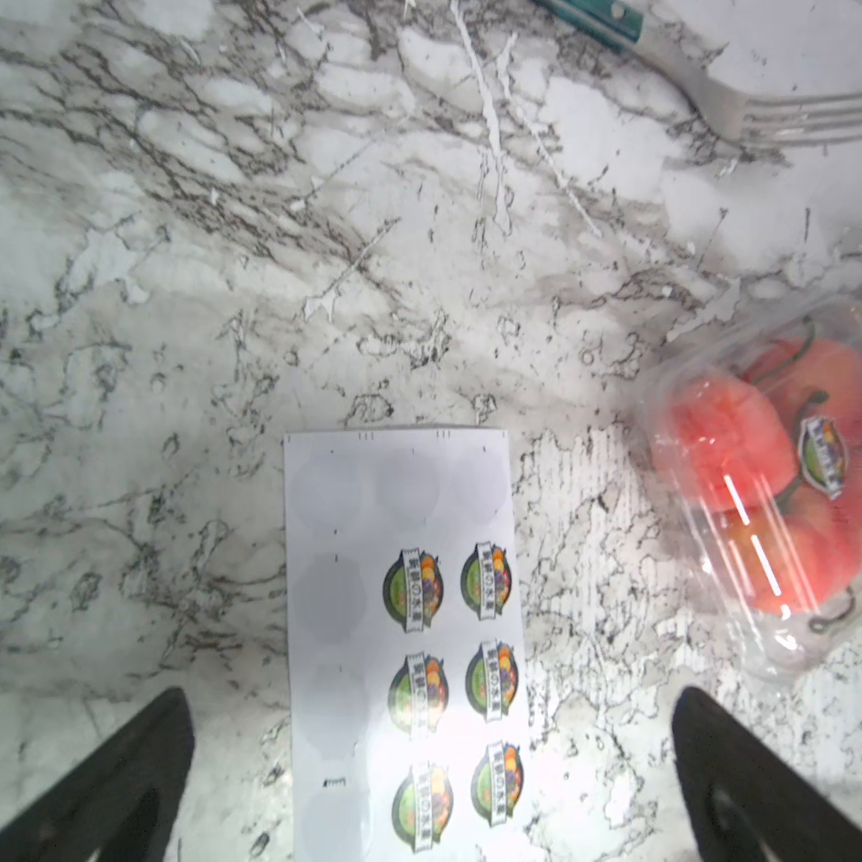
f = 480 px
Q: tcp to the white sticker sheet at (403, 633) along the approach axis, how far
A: 0.043 m
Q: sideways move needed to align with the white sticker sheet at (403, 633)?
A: Left 0.005 m
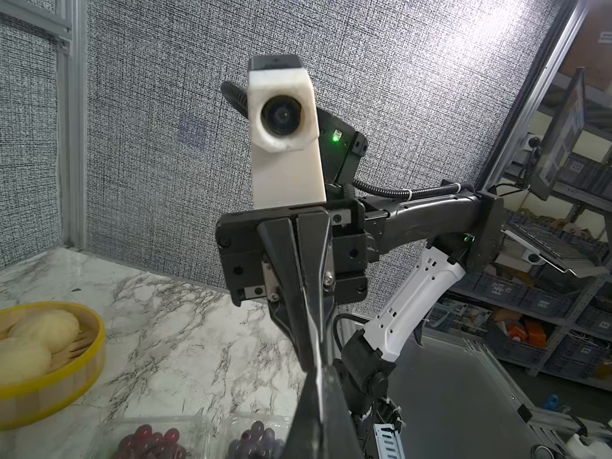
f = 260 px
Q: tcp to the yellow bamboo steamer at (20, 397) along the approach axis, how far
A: 0.129 m
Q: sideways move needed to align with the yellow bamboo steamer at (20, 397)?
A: Left 0.354 m
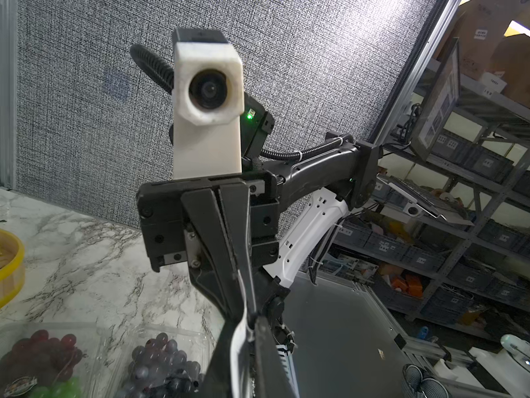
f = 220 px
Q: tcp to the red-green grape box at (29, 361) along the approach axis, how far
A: 0.089 m
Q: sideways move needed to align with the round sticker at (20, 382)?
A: Left 0.234 m
